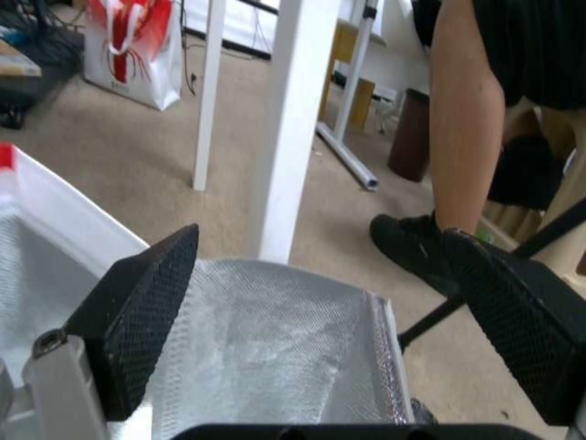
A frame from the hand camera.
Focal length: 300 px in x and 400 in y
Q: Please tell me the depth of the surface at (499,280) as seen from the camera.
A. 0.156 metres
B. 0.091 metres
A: B.
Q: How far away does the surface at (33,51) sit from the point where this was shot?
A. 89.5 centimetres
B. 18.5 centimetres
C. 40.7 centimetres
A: A.
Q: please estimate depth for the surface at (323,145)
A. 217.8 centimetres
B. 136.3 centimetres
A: B.
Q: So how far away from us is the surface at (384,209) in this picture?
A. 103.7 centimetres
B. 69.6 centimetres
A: A.
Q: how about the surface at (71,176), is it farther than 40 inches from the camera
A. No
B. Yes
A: A.
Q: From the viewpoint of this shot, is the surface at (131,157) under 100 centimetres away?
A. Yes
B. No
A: A.
